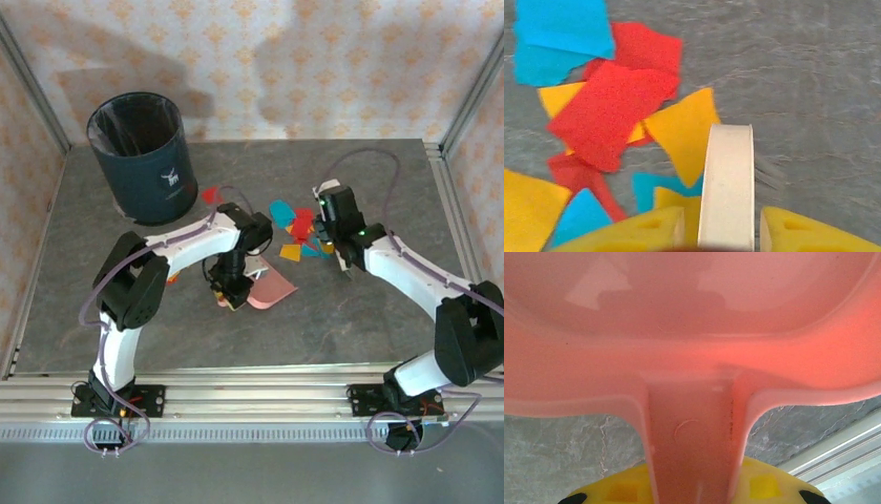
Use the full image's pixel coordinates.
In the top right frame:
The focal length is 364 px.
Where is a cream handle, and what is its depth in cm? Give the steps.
Pixel: (727, 183)
Endpoints: (702, 187), (754, 187)
Size in the image = 754 - 702 = 52 px
Physical size ≈ 1.4 cm
Depth = focal length · physical size / size in the image = 364 · 1.4 / 52 = 9.8 cm
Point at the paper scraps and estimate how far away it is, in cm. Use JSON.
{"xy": [612, 110], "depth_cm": 23.0}
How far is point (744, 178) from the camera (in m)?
0.099
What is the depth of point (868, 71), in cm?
29.5
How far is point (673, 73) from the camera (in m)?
0.250
